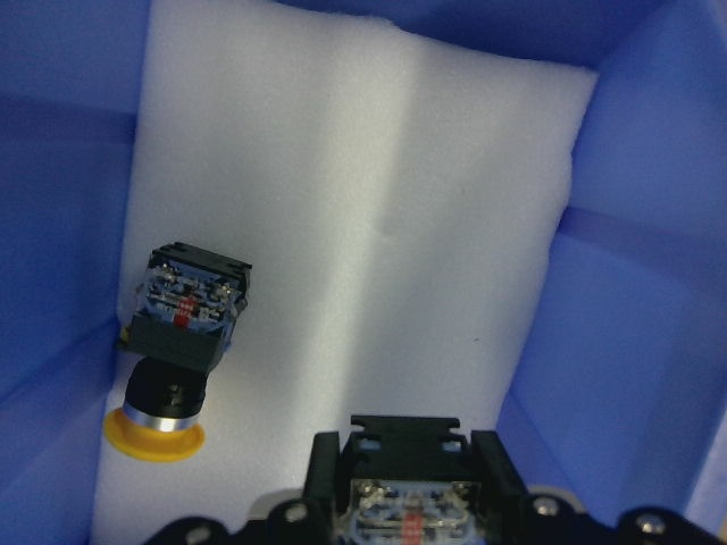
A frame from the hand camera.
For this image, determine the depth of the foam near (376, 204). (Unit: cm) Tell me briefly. Maybe 21.8 cm.
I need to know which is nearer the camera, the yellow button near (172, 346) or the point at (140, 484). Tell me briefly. The yellow button near (172, 346) is closer.
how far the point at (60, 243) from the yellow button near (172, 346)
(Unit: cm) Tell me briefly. Somewhere around 5.2 cm.
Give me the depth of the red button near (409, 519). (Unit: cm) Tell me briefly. Estimated at 11.1 cm.
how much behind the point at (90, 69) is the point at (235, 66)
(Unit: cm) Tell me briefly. Roughly 3.7 cm.
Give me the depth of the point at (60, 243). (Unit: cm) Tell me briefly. I'd say 17.1 cm.
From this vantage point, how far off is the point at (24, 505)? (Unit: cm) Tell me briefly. I'd say 17.9 cm.
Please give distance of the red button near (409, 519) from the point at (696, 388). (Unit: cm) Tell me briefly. Estimated: 8.1 cm.
